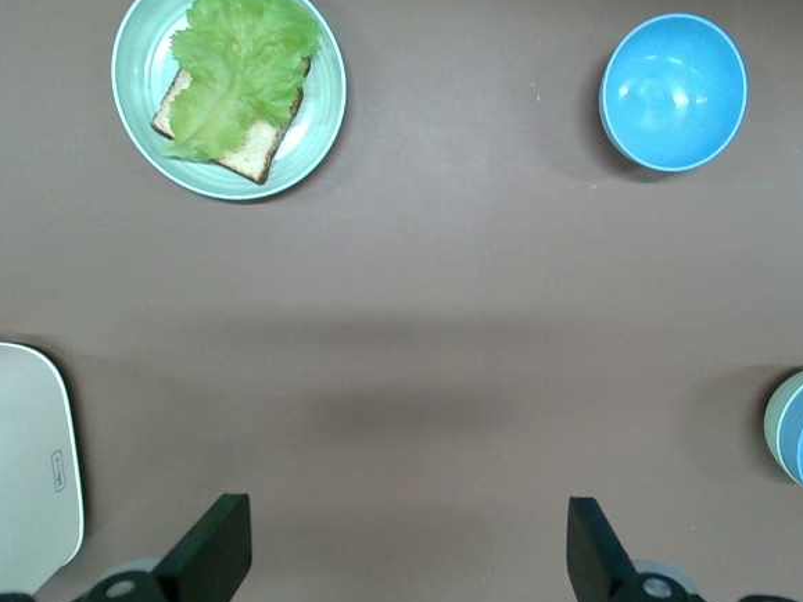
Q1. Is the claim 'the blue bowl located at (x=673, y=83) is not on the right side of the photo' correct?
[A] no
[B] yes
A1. [A]

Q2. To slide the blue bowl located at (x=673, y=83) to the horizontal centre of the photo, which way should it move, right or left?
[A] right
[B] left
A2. [B]

